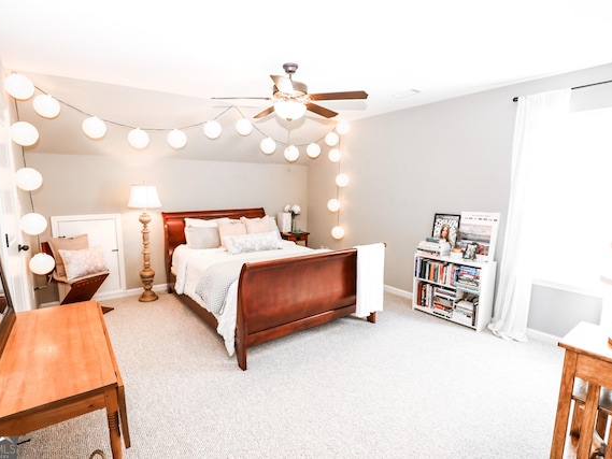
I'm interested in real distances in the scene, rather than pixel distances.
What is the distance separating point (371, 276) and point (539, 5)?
2482 millimetres

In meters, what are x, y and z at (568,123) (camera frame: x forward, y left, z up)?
(3.08, -2.44, 0.99)

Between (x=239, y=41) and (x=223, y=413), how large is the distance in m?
2.63

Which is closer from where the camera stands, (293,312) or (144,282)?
(293,312)

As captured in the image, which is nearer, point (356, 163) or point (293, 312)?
point (293, 312)

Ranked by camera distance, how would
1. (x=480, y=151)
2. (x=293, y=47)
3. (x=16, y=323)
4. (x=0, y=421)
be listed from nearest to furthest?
(x=0, y=421), (x=16, y=323), (x=293, y=47), (x=480, y=151)

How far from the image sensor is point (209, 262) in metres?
3.53

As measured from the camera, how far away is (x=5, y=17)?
6.31 ft

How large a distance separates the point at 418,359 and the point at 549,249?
174cm

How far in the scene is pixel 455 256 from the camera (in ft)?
12.3

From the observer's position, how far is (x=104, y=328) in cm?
159

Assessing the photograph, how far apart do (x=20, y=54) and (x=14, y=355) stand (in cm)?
246

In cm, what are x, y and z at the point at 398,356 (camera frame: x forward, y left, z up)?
(298, -85, -117)

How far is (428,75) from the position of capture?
122 inches

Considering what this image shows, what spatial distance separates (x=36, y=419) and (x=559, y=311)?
404 cm

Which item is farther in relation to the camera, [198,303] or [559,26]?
[198,303]

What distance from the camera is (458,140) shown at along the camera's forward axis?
12.6 feet

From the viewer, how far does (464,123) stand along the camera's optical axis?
3.76 metres

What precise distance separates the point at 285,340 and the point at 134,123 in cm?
306

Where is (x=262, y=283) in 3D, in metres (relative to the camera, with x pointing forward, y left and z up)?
(2.78, 0.38, -0.47)

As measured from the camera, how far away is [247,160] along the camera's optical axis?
208 inches

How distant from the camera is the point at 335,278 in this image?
3.36 m

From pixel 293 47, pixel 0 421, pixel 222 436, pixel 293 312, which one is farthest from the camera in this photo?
pixel 293 312
